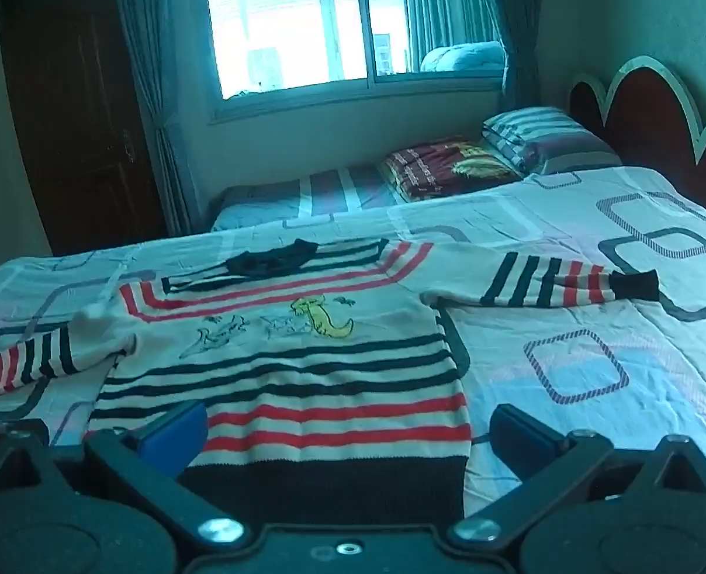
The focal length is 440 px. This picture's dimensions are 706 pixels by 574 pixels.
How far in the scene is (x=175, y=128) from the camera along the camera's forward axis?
6.286 feet

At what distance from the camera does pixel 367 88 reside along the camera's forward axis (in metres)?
2.10

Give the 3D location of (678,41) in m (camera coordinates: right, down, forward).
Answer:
(1.363, -1.052, 1.211)

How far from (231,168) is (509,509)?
90.97 inches

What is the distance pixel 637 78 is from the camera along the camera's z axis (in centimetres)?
147.6

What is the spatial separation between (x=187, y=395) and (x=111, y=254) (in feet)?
1.83

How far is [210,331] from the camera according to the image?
54.7 centimetres

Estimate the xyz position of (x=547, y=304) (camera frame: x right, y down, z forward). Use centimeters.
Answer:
(25.0, 2.1, 51.7)

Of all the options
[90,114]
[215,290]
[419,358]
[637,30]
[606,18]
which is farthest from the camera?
[90,114]

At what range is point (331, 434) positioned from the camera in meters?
0.38

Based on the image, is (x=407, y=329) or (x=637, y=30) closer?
(x=407, y=329)

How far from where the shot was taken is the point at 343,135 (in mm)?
2172

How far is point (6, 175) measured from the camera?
6.035ft

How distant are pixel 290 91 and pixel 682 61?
1888 millimetres

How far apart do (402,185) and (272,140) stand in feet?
2.77

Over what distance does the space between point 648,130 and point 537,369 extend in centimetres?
174.1

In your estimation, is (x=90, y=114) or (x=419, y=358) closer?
(x=419, y=358)

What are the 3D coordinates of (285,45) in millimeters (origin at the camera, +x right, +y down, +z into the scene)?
(-363, -1308, 2066)

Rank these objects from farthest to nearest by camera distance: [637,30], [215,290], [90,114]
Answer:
[90,114], [637,30], [215,290]

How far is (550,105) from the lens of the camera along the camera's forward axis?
83.25 inches

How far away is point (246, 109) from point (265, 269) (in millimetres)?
1688

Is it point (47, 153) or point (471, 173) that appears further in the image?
point (47, 153)

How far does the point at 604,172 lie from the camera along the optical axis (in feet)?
2.88
